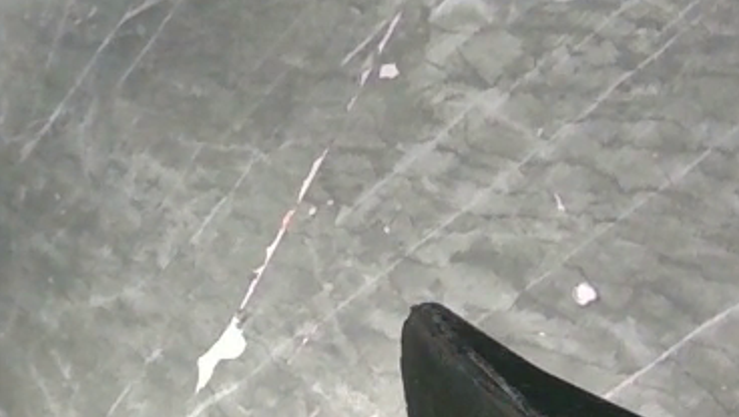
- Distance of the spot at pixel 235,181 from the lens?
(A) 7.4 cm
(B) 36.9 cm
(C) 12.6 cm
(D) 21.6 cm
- (B) 36.9 cm
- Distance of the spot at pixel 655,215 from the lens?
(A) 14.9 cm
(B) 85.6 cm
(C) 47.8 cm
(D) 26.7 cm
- (D) 26.7 cm
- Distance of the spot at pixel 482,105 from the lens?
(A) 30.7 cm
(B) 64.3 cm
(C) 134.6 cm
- (A) 30.7 cm
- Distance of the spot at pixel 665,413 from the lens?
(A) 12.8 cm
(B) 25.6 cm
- (B) 25.6 cm
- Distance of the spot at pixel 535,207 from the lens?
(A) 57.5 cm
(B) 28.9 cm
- (B) 28.9 cm
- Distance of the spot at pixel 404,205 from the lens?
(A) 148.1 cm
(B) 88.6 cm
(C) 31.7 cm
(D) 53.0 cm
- (C) 31.7 cm
